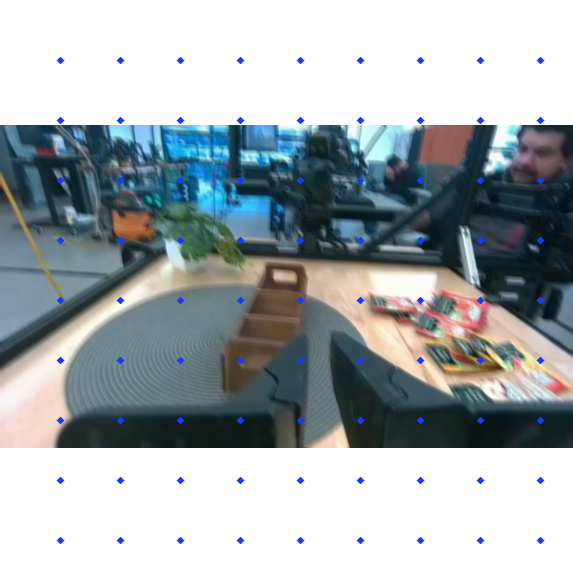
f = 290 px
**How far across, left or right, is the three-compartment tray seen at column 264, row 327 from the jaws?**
4.1 cm left

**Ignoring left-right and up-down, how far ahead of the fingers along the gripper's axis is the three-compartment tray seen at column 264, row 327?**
22.4 cm

